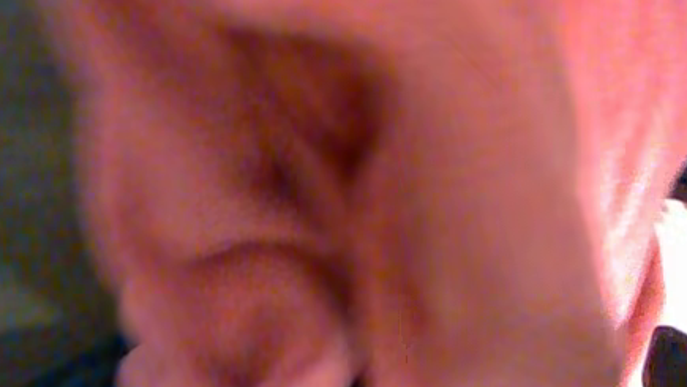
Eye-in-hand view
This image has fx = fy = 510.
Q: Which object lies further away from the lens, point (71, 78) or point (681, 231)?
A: Point (681, 231).
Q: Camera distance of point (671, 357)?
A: 8.1cm.
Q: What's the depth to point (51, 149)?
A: 9.4cm.
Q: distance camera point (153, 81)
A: 9.3cm.
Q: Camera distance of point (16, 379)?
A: 9.6cm.
